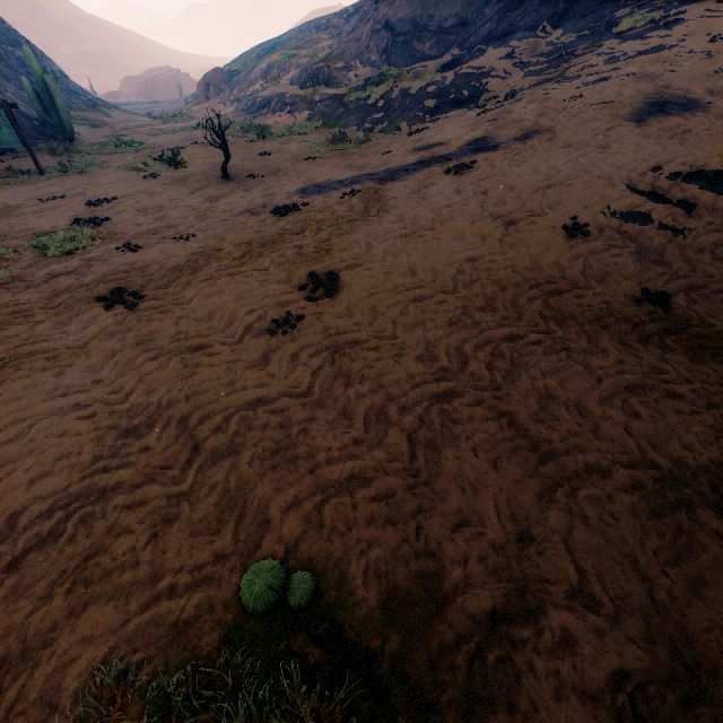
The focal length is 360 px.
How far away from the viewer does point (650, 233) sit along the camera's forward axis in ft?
19.8

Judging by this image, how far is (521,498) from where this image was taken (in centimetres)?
284

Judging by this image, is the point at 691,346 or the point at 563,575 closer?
the point at 563,575

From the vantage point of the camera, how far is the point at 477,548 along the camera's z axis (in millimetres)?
2541

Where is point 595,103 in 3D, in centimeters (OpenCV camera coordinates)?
(602, -663, 928)

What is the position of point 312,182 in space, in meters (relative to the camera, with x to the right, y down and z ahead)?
(-1.44, -5.23, 10.56)

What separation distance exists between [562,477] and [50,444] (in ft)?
15.2

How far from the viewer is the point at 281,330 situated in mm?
4797

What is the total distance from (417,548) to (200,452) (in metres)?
2.08

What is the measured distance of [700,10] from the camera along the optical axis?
10.6 meters

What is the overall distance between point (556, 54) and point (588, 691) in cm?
1881

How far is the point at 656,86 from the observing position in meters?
8.88

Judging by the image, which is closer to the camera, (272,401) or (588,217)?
(272,401)

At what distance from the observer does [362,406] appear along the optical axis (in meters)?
3.67

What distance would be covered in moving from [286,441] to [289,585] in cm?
128

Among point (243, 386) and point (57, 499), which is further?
point (243, 386)

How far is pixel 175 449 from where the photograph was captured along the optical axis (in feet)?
10.9

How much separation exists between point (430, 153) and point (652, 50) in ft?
22.3

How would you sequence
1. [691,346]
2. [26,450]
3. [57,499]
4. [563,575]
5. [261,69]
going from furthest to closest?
1. [261,69]
2. [691,346]
3. [26,450]
4. [57,499]
5. [563,575]

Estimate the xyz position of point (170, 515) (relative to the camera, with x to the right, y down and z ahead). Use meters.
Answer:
(-1.50, 1.21, 2.84)

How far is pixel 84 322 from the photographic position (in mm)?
5082

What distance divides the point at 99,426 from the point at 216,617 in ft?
7.67

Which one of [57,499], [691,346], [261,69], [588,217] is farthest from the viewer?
[261,69]
